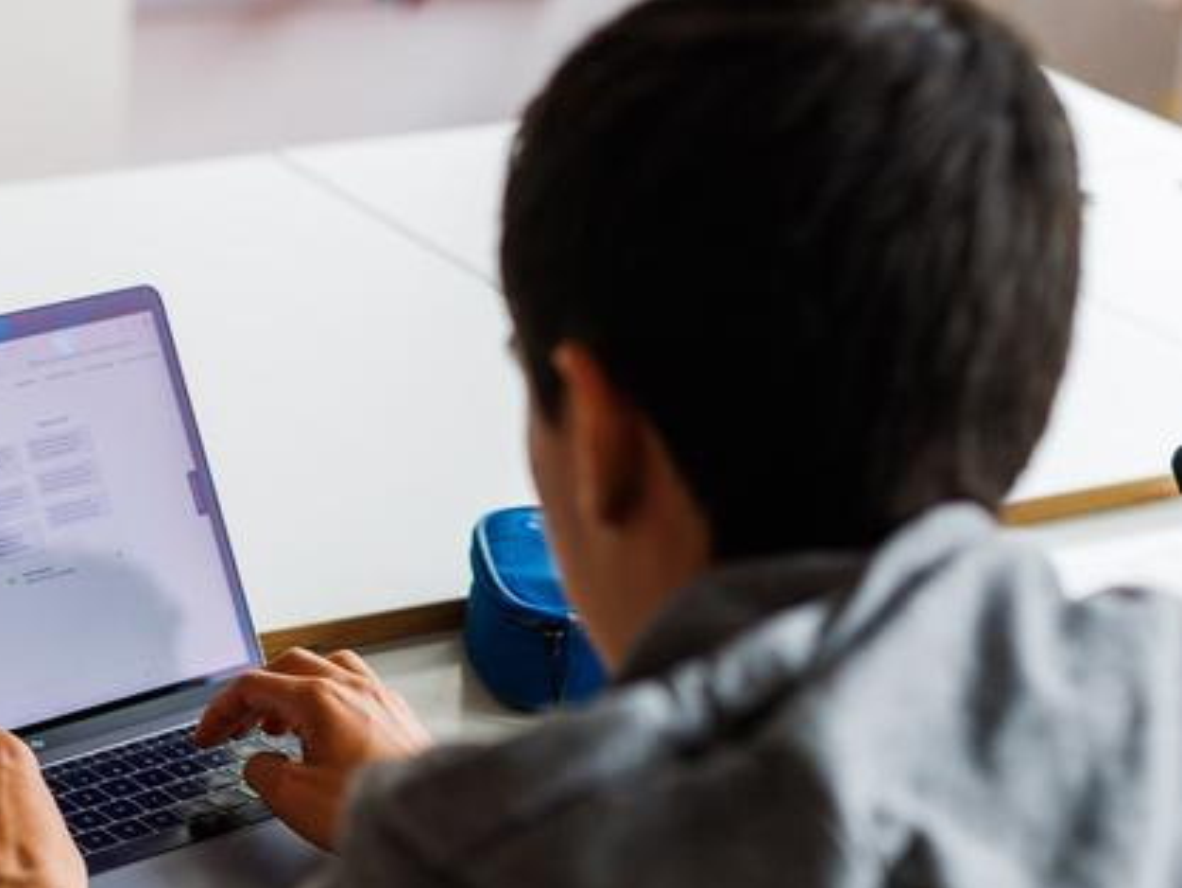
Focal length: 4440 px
From the look of it, the spot at pixel column 573, row 225 is 1.76 meters from the camera.
The blue pencil case seen at column 525, row 617 has a depth from the camera of 2.41 meters.
The camera is separated from the laptop keyboard seen at column 128, row 801 by 2.28 meters.
The picture puts the spot at pixel column 46, row 398 at a depth of 2.32 meters.
The spot at pixel column 732, row 699 sits 1.68 meters from the camera.
